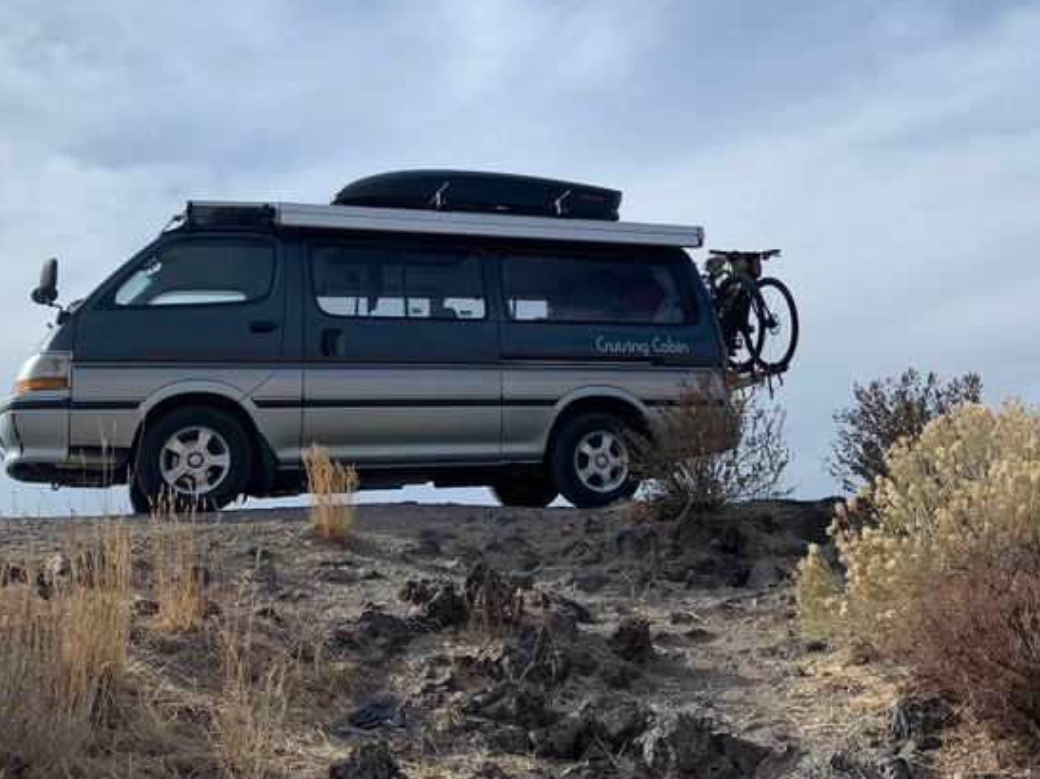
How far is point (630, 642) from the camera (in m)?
7.488
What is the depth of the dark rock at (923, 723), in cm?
643.8
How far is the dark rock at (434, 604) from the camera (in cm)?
762.1
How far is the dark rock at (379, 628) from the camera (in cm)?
739.1
